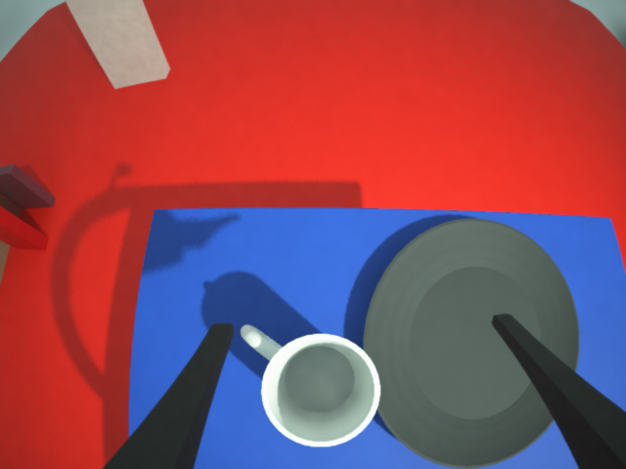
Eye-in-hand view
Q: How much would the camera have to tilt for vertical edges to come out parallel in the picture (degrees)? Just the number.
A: 67
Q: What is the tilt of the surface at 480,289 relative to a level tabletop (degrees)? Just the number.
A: 0
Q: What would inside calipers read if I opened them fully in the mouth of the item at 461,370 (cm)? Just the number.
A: 24.7
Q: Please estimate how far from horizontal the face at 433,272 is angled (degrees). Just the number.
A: 21
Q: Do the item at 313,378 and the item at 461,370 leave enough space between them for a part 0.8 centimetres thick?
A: No
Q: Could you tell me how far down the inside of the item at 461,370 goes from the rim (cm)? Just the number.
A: 2.0
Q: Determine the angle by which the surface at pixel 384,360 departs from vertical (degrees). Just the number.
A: 66
